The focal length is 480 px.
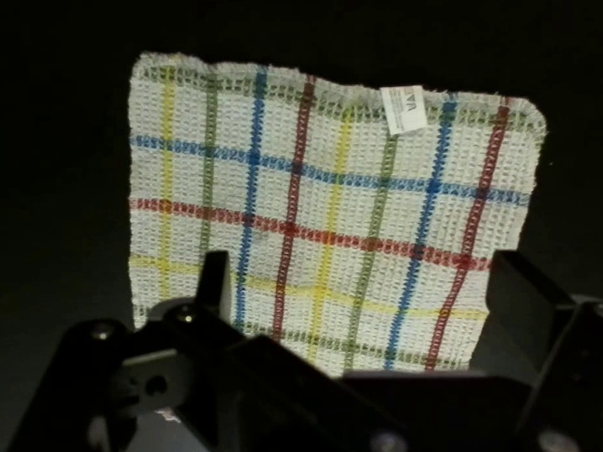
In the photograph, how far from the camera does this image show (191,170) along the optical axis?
31.3 centimetres

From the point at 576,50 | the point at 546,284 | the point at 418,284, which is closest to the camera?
the point at 546,284

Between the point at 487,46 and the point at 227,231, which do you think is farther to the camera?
the point at 227,231

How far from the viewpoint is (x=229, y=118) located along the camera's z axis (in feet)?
0.980

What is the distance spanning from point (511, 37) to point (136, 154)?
0.235 meters

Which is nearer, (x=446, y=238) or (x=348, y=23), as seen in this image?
(x=348, y=23)

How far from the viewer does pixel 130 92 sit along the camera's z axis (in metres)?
0.299

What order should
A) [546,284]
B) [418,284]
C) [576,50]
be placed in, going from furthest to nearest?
[418,284]
[576,50]
[546,284]

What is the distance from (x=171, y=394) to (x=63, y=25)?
0.268m

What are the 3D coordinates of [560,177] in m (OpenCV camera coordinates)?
(0.153, -0.029, 0.295)

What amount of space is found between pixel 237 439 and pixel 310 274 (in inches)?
9.09

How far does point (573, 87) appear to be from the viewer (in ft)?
0.910

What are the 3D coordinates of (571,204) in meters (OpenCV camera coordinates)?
(0.162, -0.013, 0.300)

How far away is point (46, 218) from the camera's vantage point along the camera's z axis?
1.103ft

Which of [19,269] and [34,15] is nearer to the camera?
[34,15]

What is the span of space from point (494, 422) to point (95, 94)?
29.8cm

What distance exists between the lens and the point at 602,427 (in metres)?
0.075

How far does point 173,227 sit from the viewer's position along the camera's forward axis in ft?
1.079

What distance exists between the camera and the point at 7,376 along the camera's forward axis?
1.286 ft

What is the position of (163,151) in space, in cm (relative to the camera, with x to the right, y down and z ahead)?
(-9.1, -4.9, 31.1)

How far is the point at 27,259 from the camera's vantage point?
0.350 m

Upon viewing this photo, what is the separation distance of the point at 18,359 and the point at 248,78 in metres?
0.301
